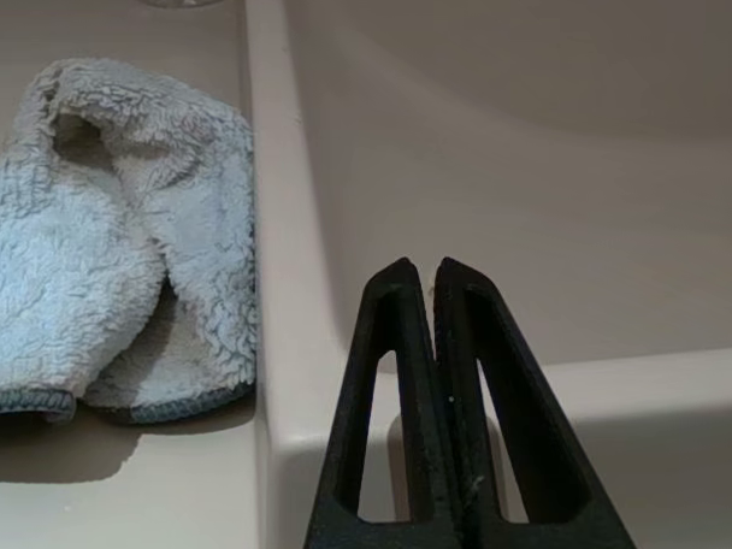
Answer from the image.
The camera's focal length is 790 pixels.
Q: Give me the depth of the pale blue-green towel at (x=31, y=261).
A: 19.6 cm, roughly.
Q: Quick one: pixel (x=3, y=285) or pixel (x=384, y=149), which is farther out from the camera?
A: Pixel (x=384, y=149) is more distant.
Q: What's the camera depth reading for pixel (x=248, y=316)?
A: Looks like 20.9 cm.
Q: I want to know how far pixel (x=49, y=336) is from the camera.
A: Approximately 18.7 cm.
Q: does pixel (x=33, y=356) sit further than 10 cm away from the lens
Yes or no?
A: yes
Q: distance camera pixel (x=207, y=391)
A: 21.0 cm.
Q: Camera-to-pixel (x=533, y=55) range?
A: Close to 44.1 cm.
